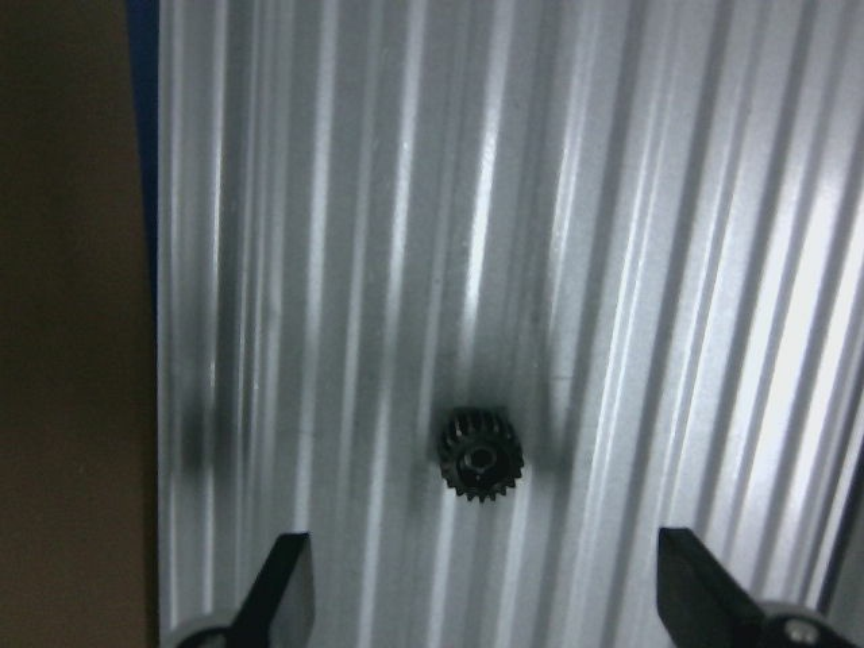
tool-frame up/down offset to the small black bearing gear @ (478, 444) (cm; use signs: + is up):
+2.7
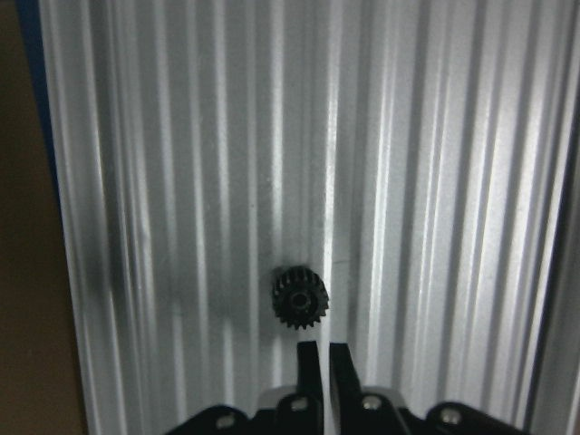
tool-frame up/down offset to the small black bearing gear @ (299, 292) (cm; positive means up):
+2.9
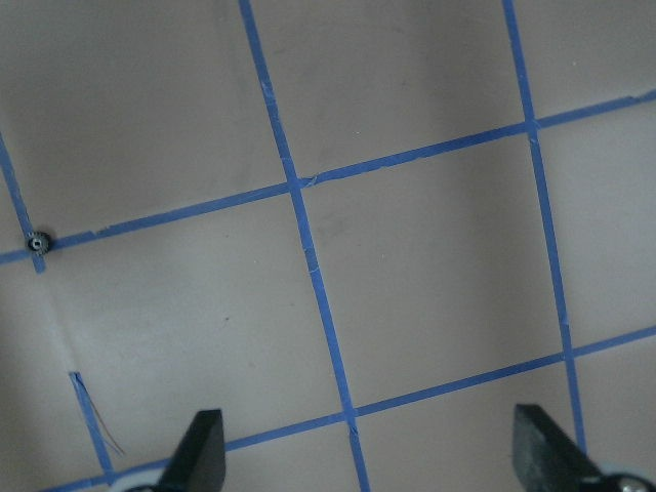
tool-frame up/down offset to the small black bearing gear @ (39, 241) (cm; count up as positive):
+3.1
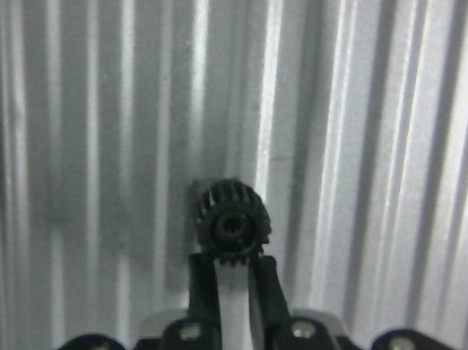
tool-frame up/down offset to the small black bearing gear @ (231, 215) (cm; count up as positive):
+2.6
